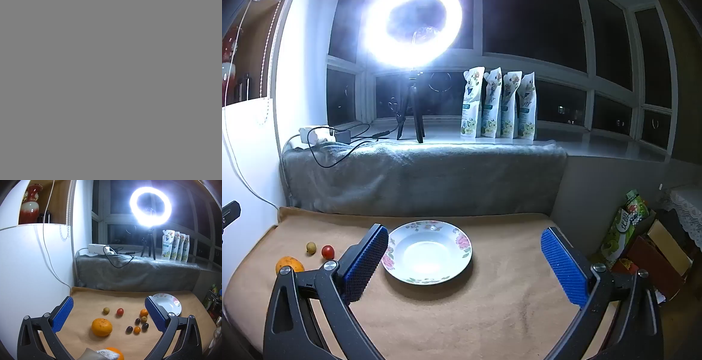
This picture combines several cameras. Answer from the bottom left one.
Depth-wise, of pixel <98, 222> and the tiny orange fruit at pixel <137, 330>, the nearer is the tiny orange fruit at pixel <137, 330>.
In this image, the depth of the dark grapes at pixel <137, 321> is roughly 28 cm.
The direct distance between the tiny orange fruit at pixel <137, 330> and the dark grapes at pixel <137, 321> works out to 4 cm.
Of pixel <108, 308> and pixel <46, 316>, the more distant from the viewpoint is pixel <108, 308>.
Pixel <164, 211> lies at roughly 34 cm from the camera.
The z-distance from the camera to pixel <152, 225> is 42 cm.
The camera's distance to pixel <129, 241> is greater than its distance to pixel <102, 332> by 90 cm.
